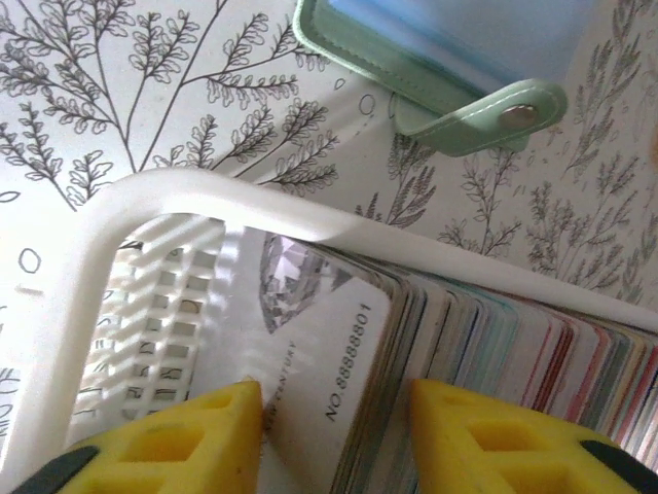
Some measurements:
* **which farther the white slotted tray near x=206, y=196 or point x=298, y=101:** Point x=298, y=101
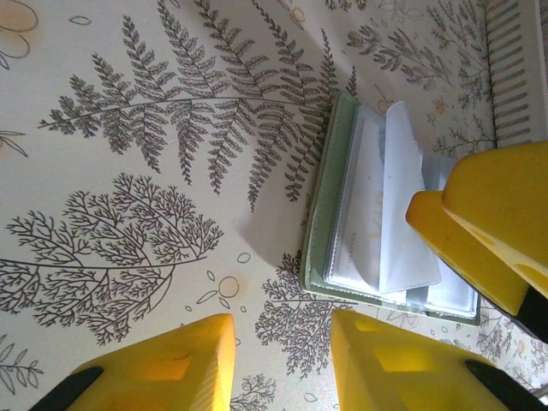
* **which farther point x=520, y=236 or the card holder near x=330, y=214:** The card holder near x=330, y=214
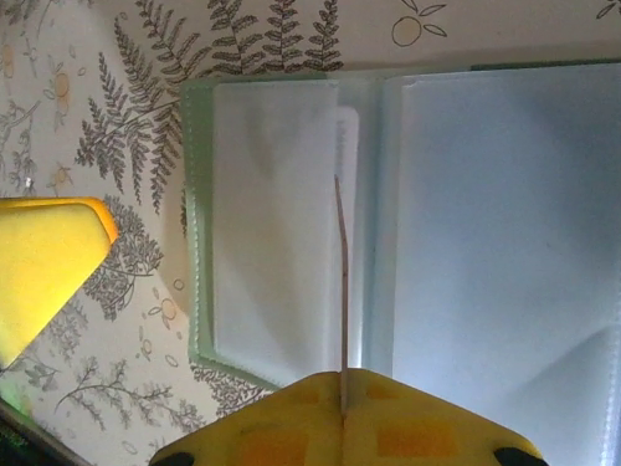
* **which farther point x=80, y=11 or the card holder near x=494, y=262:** Point x=80, y=11
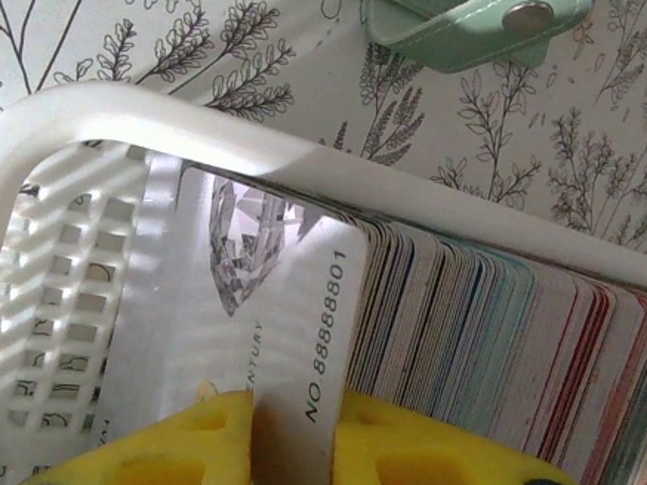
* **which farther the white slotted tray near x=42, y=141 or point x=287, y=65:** Point x=287, y=65
